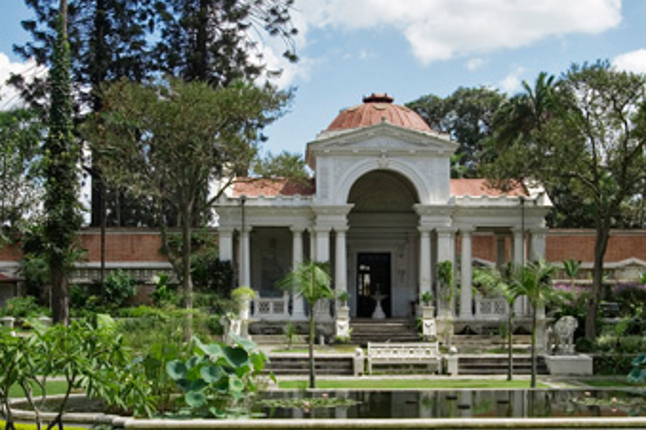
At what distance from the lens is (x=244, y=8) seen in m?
39.8

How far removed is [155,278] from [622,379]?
854 inches

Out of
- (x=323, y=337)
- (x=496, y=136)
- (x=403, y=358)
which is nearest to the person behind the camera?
(x=403, y=358)

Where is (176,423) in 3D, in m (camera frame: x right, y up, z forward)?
(-2.18, -3.10, 12.93)

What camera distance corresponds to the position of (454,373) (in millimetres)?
22089

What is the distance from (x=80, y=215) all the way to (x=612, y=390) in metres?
16.7

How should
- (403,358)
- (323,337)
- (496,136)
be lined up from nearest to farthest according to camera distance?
(403,358) → (323,337) → (496,136)

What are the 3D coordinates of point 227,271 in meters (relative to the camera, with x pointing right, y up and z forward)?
(-3.43, -2.03, 31.57)

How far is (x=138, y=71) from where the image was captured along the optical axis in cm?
3929

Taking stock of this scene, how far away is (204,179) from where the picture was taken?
2970 centimetres

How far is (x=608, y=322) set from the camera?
28.4 metres

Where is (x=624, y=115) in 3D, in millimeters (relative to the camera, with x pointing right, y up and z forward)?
(8936, 2958, 26195)

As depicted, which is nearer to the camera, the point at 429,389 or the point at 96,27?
the point at 429,389

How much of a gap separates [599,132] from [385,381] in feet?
36.2

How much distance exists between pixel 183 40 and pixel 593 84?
67.2 feet

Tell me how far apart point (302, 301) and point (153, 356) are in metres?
15.5

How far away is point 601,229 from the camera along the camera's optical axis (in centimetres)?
2736

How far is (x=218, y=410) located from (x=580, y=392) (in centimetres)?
840

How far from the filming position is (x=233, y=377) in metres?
14.8

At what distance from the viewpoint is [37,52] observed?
1461 inches

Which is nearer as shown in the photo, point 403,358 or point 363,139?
point 403,358

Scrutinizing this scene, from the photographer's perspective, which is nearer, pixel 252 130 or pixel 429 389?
pixel 429 389

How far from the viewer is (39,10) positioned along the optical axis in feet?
123
